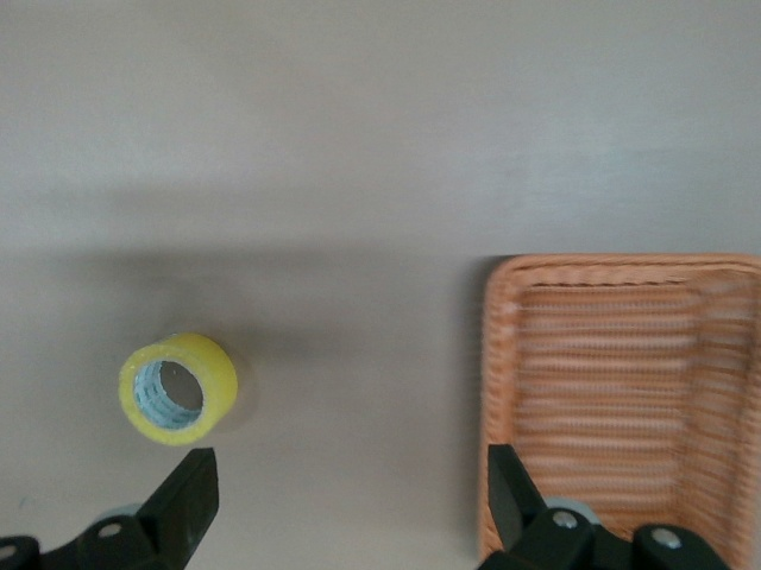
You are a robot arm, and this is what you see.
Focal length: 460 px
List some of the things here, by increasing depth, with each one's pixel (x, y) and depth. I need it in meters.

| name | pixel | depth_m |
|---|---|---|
| brown wicker basket | [627, 387] | 0.463 |
| yellow tape roll | [143, 398] | 0.472 |

